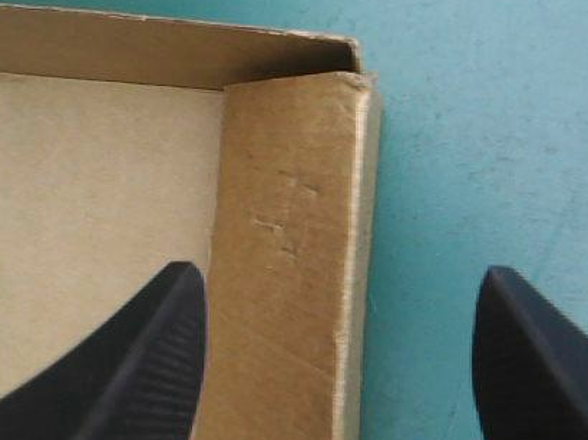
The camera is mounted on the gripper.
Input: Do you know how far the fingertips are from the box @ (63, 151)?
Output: 245mm
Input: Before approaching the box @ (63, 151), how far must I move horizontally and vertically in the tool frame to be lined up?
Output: left: 127mm; down: 54mm
